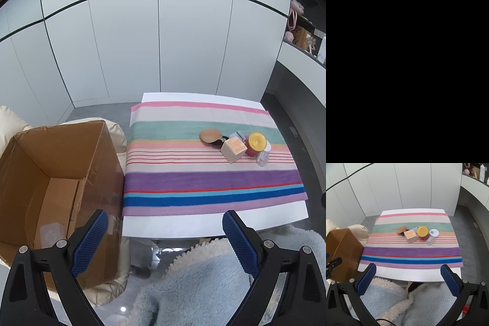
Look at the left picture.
- From this vantage point, how far off is the open cardboard box at column 48, row 182?
[a] 60.5 centimetres
[b] 41.2 centimetres
- b
- How far does the camera sit from the white table at column 165, row 227?
[a] 31.6 centimetres
[b] 8.9 centimetres
[c] 59.4 centimetres
[d] 16.8 centimetres
- a
- how far is the white table at column 165, row 227 from the point at column 114, row 74 in real life
[a] 579.0 centimetres
[b] 55.1 centimetres
[c] 264.4 centimetres
[d] 120.7 centimetres
- d
- The striped cloth at column 205, row 181 is how far from the camera?
[a] 12.5 centimetres
[b] 65.0 centimetres
[c] 37.5 centimetres
[d] 21.7 centimetres
- c
- Note to self: check how much farther the point at column 114, row 74 is from the camera than the small peach box at column 233, row 148.
[a] 68.7 centimetres
[b] 235.0 centimetres
[c] 127.1 centimetres
[d] 434.6 centimetres
- a
- Relative to the camera, is the brown compact at column 209, row 135 farther off than the point at column 62, row 145?
[a] Yes
[b] No
- a
- What's the straight distance from the brown compact at column 209, row 135 over to the striped cloth at column 205, row 181?
[a] 13.8 centimetres
[b] 9.1 centimetres
- a
- Give me the range from the camera to the point at column 109, row 182.
[a] 27.4 centimetres
[b] 57.2 centimetres
[c] 119.2 centimetres
[d] 248.3 centimetres
- a
